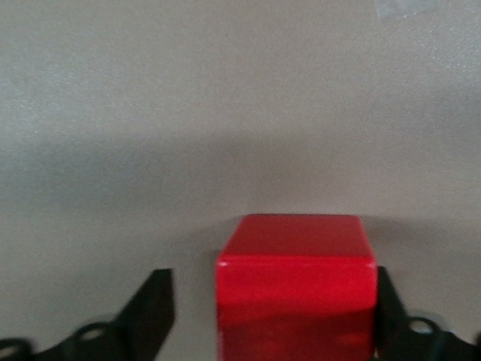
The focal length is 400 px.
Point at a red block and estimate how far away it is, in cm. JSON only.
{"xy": [296, 276], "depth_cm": 12.3}
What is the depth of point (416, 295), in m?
0.165
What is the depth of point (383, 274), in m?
0.146
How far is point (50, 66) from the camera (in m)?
0.164
